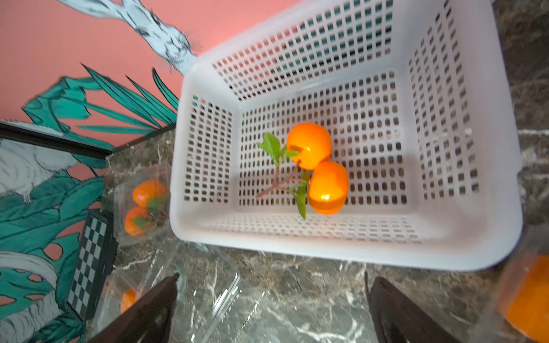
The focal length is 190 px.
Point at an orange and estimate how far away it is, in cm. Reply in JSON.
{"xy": [309, 139], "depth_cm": 24.1}
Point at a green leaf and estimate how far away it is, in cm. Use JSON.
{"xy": [100, 129], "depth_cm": 53.5}
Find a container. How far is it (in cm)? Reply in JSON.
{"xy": [386, 70], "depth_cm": 26.7}
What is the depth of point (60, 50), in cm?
31.1
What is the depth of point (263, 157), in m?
0.342
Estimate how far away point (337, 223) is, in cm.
22.8
